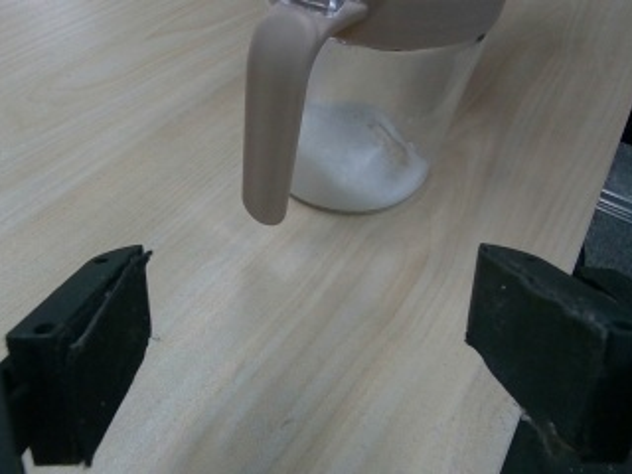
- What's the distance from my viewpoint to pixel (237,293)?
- about 15.5 centimetres
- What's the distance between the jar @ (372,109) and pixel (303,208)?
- about 5.3 centimetres
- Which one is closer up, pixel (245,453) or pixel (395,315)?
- pixel (245,453)
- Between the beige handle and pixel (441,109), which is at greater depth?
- pixel (441,109)
